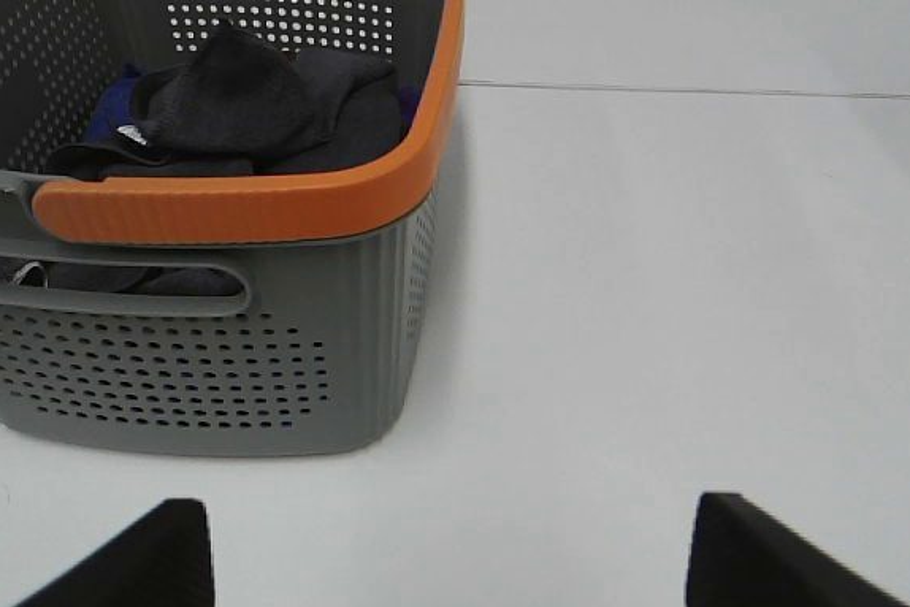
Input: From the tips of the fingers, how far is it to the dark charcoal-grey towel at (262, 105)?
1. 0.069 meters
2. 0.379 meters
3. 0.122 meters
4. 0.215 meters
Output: 2
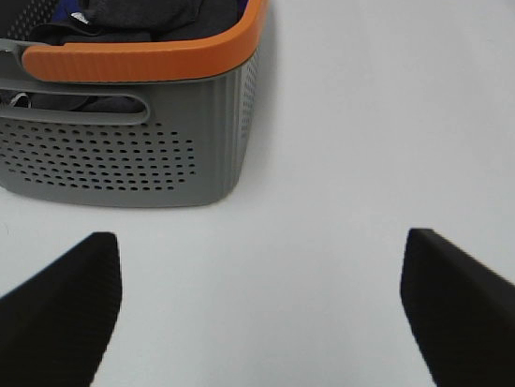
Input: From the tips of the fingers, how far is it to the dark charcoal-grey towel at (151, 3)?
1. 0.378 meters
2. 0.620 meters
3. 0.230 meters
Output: 1
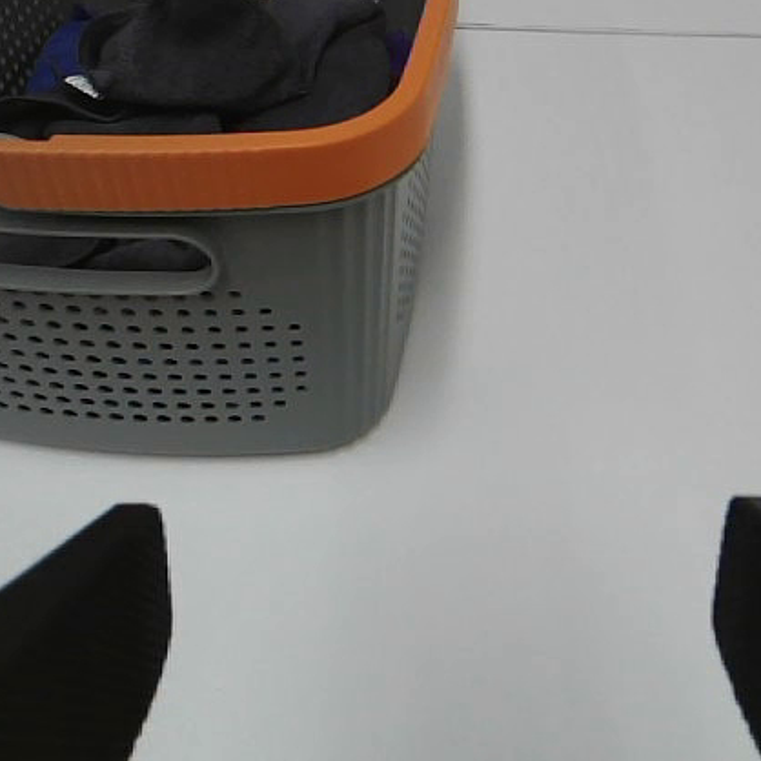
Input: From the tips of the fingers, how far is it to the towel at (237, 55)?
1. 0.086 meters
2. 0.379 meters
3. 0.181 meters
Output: 2
